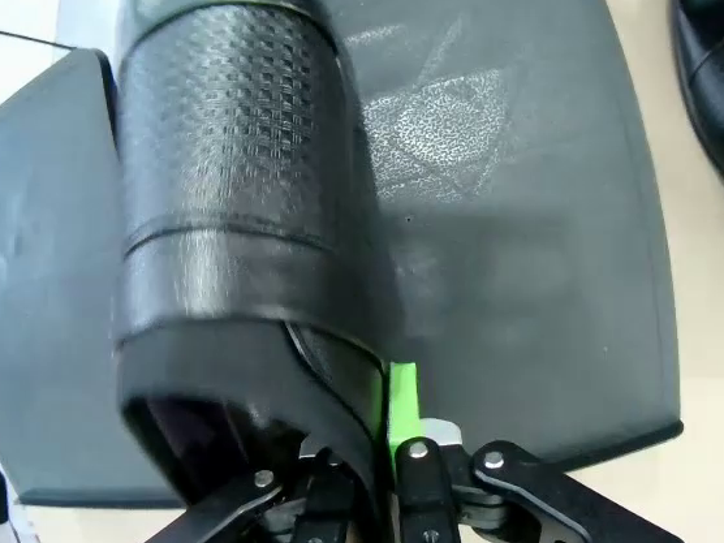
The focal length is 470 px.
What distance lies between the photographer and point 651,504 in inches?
9.12

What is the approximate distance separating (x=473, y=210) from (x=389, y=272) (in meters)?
0.041

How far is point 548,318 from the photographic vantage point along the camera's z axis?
0.183 metres

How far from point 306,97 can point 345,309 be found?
0.177 feet

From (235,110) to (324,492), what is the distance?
91mm

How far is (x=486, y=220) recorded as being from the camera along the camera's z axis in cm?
18.0

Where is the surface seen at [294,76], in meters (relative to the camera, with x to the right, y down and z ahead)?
(-0.017, -0.049, 0.112)

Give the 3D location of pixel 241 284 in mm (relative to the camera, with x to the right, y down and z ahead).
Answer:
(-25, 3, 96)

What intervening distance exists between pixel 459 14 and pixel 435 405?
0.163 metres

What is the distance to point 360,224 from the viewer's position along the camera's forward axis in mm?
123

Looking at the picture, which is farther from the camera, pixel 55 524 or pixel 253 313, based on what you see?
pixel 55 524

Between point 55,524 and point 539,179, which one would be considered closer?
point 539,179

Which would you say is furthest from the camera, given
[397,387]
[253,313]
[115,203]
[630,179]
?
[115,203]

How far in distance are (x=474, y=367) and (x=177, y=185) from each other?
0.459 feet

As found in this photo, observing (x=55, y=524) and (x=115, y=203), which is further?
(x=55, y=524)

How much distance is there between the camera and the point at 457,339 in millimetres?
190

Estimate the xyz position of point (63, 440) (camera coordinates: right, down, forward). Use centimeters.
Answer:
(-18.6, 10.5, 23.9)

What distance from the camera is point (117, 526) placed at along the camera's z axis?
0.308 m

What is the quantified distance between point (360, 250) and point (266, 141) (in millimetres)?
36

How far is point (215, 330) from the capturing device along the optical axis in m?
0.092

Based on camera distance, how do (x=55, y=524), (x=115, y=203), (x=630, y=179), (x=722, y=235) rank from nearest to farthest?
(x=630, y=179) < (x=115, y=203) < (x=722, y=235) < (x=55, y=524)

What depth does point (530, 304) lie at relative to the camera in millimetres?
183

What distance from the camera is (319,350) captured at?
10.0 cm
